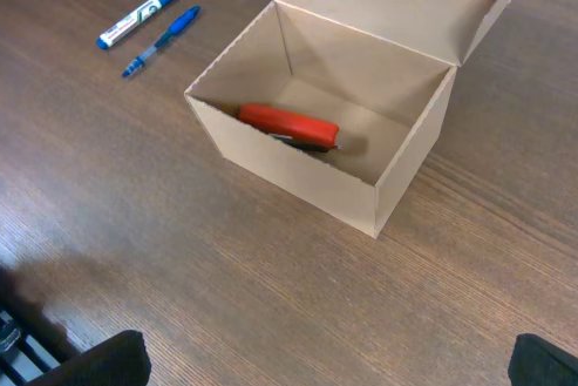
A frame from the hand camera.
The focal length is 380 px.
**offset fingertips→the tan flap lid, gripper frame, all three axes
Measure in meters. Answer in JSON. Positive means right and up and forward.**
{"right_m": 0.091, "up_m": 0.079, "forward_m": 0.306}

